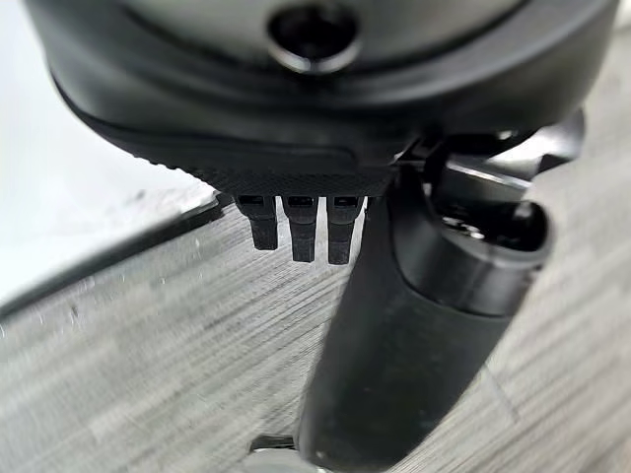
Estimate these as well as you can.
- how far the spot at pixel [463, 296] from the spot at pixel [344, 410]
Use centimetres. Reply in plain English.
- Looks like 5.3 centimeters.
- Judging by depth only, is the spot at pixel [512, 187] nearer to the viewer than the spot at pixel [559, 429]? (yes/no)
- yes
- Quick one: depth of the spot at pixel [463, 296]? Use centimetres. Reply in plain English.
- About 6.1 centimeters.
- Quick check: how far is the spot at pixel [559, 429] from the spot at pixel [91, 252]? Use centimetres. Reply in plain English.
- 94.1 centimeters or so.
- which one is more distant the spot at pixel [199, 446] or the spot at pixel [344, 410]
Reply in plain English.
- It's the spot at pixel [199, 446].
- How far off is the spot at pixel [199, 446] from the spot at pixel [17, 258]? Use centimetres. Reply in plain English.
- ~42.9 centimeters
